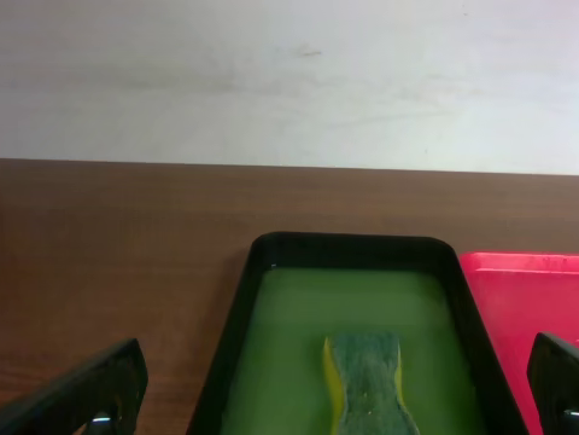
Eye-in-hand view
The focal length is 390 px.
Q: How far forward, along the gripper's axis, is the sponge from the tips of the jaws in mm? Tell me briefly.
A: Estimated 128 millimeters.
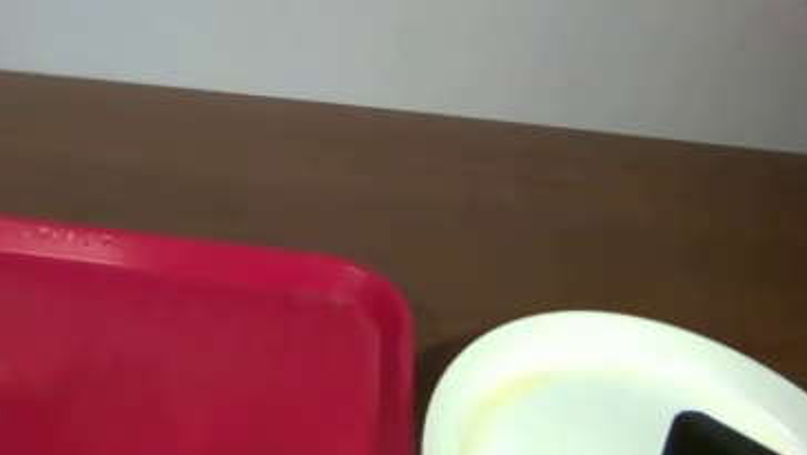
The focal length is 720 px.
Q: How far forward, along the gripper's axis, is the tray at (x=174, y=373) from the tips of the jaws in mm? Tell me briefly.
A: Estimated 195 millimeters.
